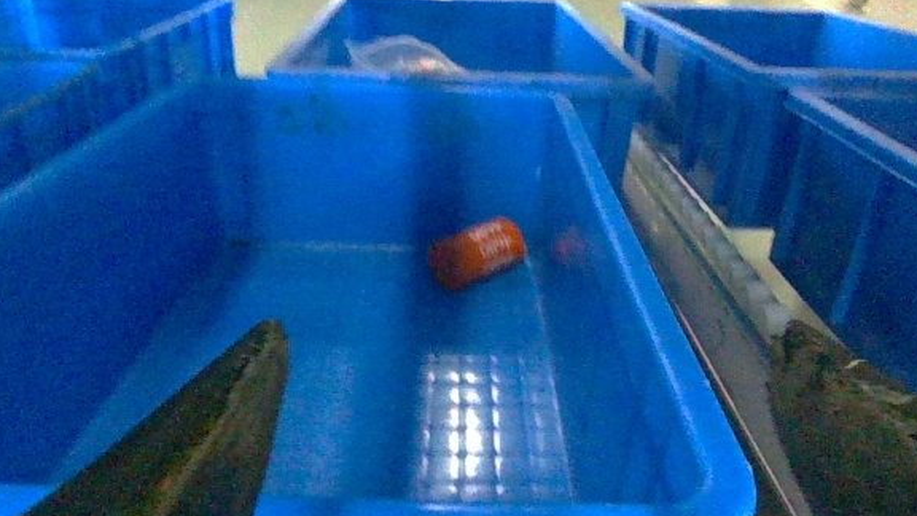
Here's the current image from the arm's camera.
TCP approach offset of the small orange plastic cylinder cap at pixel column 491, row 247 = 0.377 meters
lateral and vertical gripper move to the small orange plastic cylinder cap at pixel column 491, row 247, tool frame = right: 0.009 meters, down: 0.237 meters
